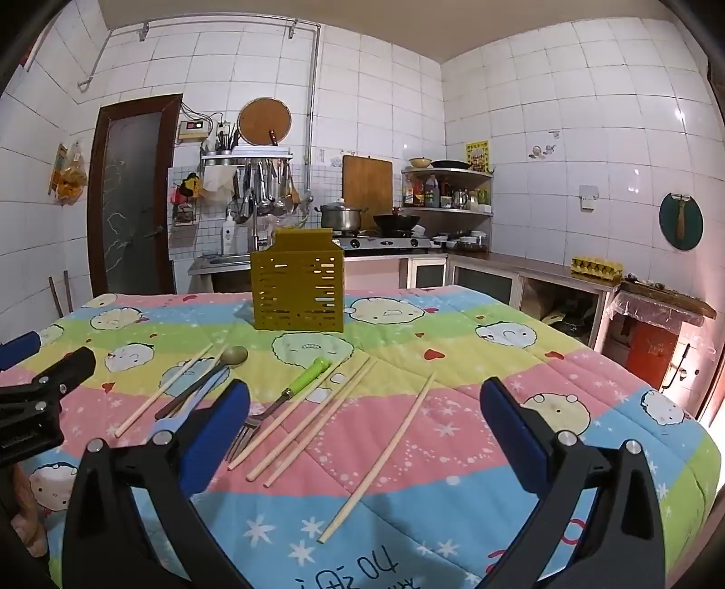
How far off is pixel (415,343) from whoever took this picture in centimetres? Pixel (415,343) has a depth from the camera of 39 centimetres.
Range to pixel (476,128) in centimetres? Measured from the camera, pixel (476,128) is 195 centimetres away.
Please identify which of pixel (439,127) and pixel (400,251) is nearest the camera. Looking at pixel (439,127) and pixel (400,251), the camera sits closer to pixel (400,251).
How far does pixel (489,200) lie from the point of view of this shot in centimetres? Measured from the camera, pixel (489,200) is 200 centimetres away.
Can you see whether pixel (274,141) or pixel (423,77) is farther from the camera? In this photo, of pixel (274,141) and pixel (423,77), the more distant one is pixel (423,77).
